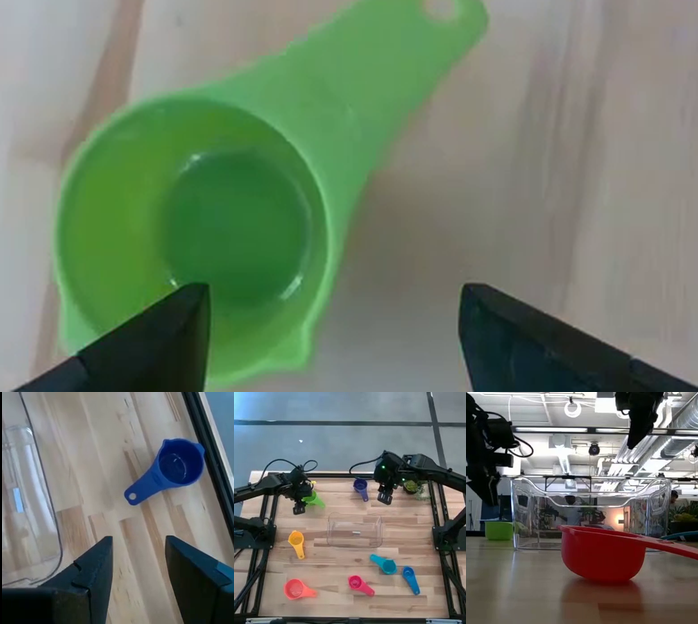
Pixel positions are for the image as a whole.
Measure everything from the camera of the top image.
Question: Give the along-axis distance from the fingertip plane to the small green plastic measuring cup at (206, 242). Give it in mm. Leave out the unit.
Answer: 88

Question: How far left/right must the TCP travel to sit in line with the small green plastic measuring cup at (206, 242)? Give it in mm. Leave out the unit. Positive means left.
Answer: 39

